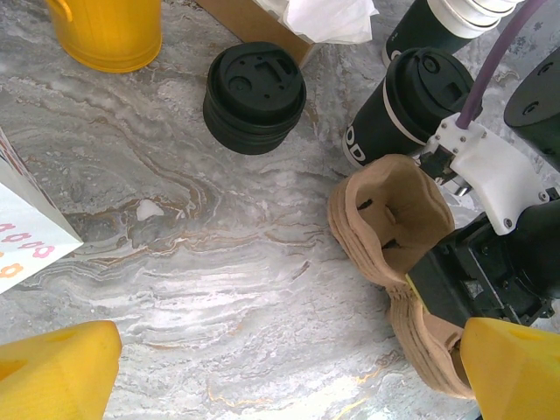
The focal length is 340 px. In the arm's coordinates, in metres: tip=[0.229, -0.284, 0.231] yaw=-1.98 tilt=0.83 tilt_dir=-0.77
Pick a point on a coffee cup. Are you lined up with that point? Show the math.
Coffee cup: at (404, 104)
Going straight down, the gripper lands at: (196, 329)
Error right in the picture: about 0.140 m
Error up in the picture: about 0.177 m
Picture right, in the arm's axes = (cos(yaw), sin(yaw)) = (cos(-1.98), sin(-1.98)) = (-0.398, -0.917)
Picture up, in the arm's axes = (-sin(yaw), cos(yaw)) = (0.917, -0.398)
Move = error right * picture right + error up * picture up = 0.140 * (-0.398, -0.917) + 0.177 * (0.917, -0.398) = (0.107, -0.199) m
Target = tip + move = (0.229, -0.284) + (0.107, -0.199) = (0.336, -0.483) m
Length of the move = sqrt(0.107^2 + (-0.199)^2) = 0.226 m
Lined up (within 0.02 m)? 0.226 >= 0.02, so no
